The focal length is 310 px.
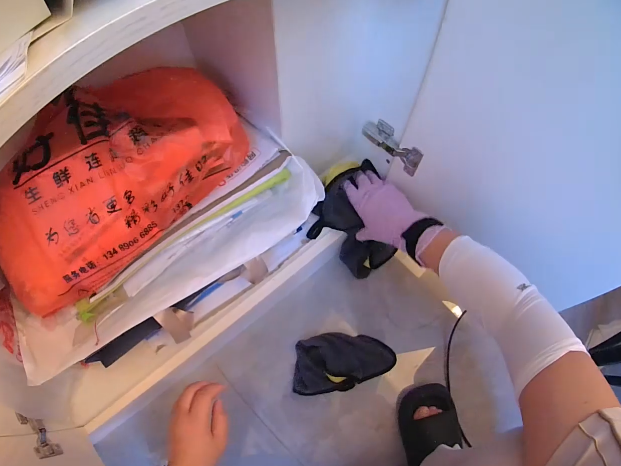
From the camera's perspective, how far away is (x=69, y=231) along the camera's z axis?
8.75 inches

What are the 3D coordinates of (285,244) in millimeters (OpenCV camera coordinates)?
(-40, 19, 491)

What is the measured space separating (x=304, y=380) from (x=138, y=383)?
29.1cm

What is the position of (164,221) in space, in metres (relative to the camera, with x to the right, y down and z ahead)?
(-0.151, -0.015, 0.296)

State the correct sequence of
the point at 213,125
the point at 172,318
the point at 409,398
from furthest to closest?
1. the point at 409,398
2. the point at 172,318
3. the point at 213,125

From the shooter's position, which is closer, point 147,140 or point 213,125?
point 147,140

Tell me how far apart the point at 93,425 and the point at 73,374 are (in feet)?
0.343

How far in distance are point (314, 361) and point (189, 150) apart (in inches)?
15.96

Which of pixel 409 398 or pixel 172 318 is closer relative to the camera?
pixel 172 318

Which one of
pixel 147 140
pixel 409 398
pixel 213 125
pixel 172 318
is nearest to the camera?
pixel 147 140

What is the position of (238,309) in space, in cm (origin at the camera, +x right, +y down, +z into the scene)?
(-11.5, 12.3, 47.2)

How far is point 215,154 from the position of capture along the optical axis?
310 mm

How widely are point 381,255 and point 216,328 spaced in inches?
13.84

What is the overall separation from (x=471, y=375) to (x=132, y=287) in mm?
624

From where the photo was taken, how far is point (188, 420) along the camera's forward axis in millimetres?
312

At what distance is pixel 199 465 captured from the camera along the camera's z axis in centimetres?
29.0

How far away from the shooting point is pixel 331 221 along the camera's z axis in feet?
1.684

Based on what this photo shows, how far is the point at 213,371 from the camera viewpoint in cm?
52.1

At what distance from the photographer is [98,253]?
0.249m

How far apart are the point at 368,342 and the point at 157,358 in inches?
14.54

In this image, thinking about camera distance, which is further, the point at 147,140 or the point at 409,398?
the point at 409,398

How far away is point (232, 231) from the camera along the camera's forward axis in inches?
15.48

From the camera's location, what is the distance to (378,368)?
0.528 m
